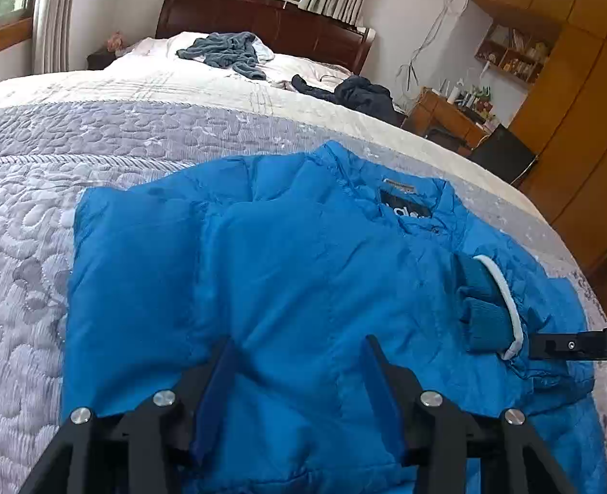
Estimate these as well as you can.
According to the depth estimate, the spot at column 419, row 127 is 260cm from the camera.
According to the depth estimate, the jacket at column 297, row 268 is 15cm from the camera.
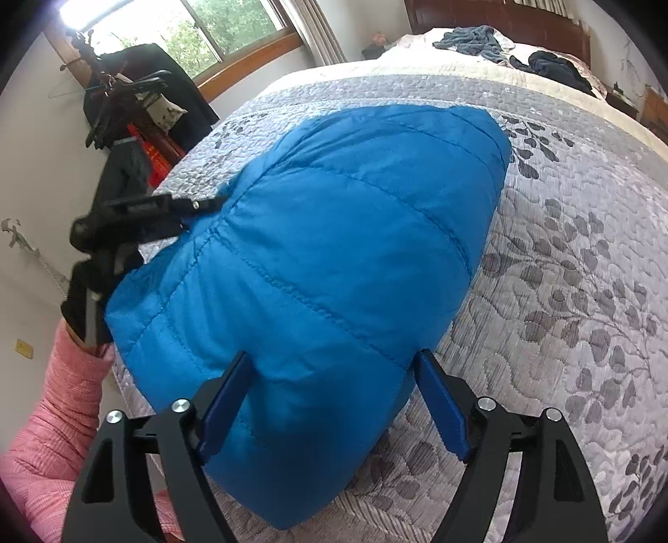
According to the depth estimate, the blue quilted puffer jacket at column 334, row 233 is 13cm from the camera.
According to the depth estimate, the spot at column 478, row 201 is 14cm from the camera.
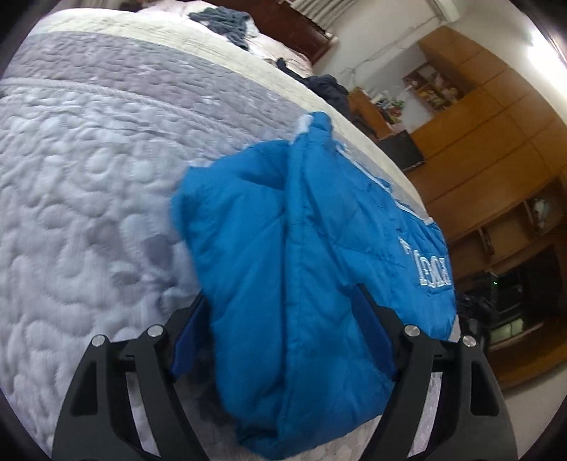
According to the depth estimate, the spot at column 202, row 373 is 10cm from the camera.
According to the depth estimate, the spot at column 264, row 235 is 11cm from the camera.
